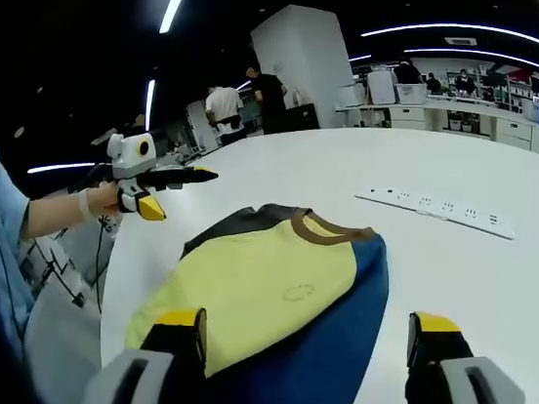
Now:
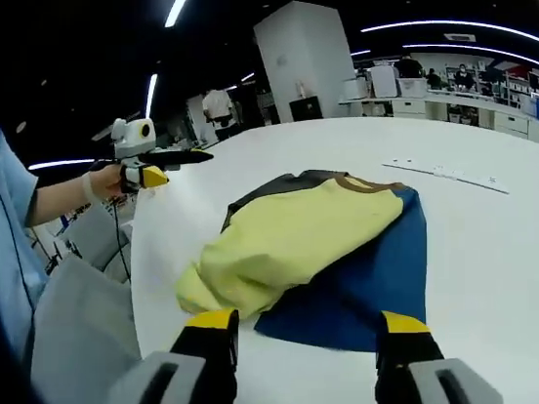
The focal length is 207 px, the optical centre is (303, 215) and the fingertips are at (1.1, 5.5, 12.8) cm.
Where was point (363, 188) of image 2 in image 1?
[320, 237]
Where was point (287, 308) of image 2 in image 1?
[224, 390]
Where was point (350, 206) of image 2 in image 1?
[301, 261]
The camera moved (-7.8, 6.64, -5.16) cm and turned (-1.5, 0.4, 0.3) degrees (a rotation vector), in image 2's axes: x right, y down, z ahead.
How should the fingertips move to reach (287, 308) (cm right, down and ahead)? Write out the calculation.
Same point in image 1: (224, 390)
Lens distortion: too large to triangulate
Depth ≈ 19.0 cm
Right of the camera ≈ -1.5 cm
Down from the camera ≈ 9.2 cm
Offset = (right, down, depth) - fingertips = (-1.5, 9.2, 19.0) - (1.1, 5.5, 12.8) = (-2.6, 3.7, 6.2) cm
Would closing now pinch that exact spot? no
